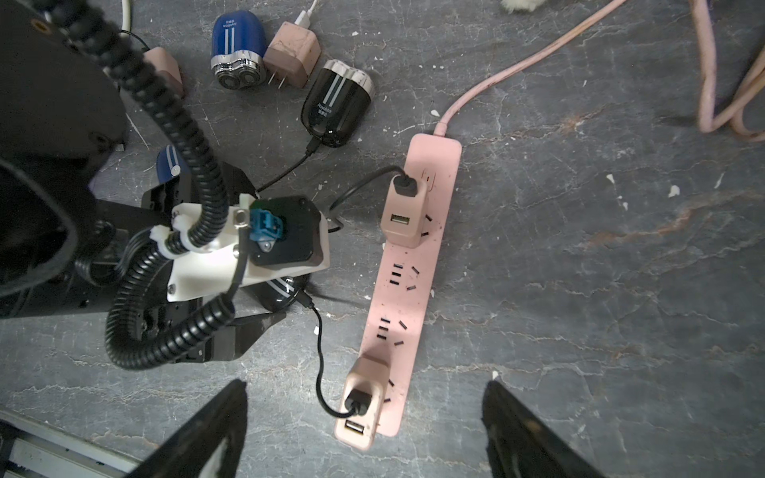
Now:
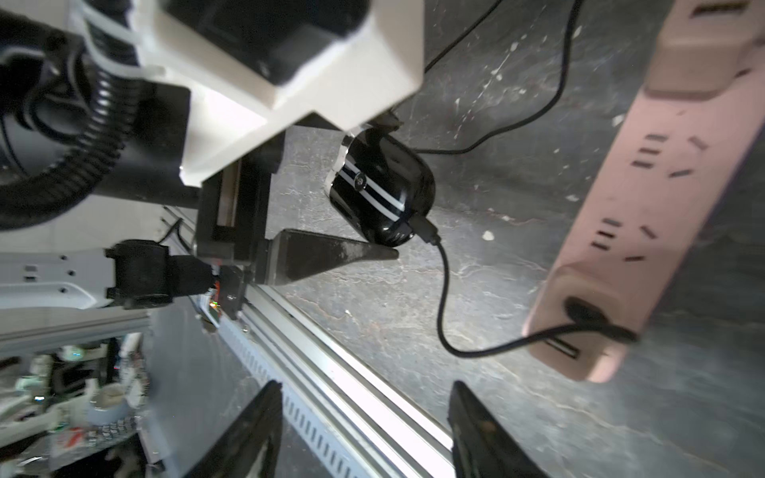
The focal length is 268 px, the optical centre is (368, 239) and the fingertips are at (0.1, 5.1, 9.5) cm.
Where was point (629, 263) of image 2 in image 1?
[397, 347]
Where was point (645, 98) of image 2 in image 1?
[389, 244]
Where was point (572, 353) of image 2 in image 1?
[360, 430]
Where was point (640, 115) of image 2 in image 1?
[389, 252]
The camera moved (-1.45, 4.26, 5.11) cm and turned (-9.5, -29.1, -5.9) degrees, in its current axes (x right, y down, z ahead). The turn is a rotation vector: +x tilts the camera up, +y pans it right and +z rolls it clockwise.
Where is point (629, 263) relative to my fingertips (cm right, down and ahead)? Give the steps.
Match in image 1: (397, 347)
Lens distortion: small
Without the rotation = (397, 347) rotated by (9.5, 29.1, 5.9) degrees = (539, 323)
Parallax in x = 539 - 629 = -90 px
Pixels from centre = 539 - 368 = 171 px
Depth = (focal length × move right - pixels from centre × move ahead) / parallax = (268 × (-1.45) - 171 × 5.11) / (-90) = (-388.6 - 873.81) / (-90) = -1262.41 / (-90) = 14.0 cm
Right of the camera = (x - centre x) × depth / focal length = (629 - 368) × 14.0 / 268 = 13.6 cm
Down from the camera = (y - centre y) × depth / focal length = (263 - 239) × 14.0 / 268 = 1.3 cm
From the fingertips = (right, down, depth) - fingertips = (13.6, 1.3, 14.0) - (0.1, 5.1, 9.5) = (13.5, -3.8, 4.5) cm
If I closed now, would that point be between the fingertips? no
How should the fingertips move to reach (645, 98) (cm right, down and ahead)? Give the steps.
Match in image 1: (389, 244)
Lens distortion: small, but non-square pixels can throw off triangulation
Depth ≈ 13.9 cm
Right of the camera ≈ 14.4 cm
Down from the camera ≈ -6.8 cm
From the fingertips = (right, down, depth) - fingertips = (14.4, -6.8, 13.9) - (0.1, 5.1, 9.5) = (14.3, -11.9, 4.4) cm
If I closed now, would that point be between the fingertips? no
